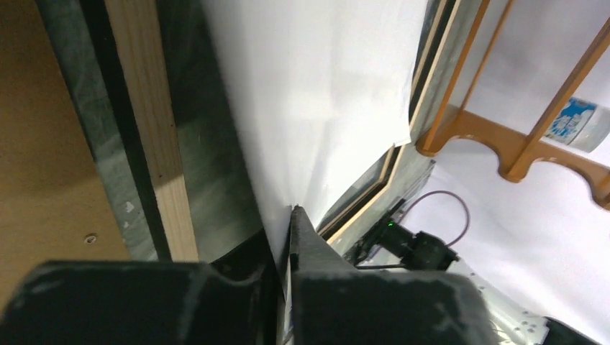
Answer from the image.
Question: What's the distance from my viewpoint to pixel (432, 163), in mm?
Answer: 821 millimetres.

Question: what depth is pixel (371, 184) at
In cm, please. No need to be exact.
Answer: 44 centimetres.

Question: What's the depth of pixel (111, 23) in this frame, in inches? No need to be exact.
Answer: 4 inches.

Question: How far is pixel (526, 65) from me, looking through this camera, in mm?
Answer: 624 millimetres.

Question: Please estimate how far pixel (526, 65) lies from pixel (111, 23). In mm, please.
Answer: 758 millimetres.

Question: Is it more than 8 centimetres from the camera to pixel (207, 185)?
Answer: Yes.

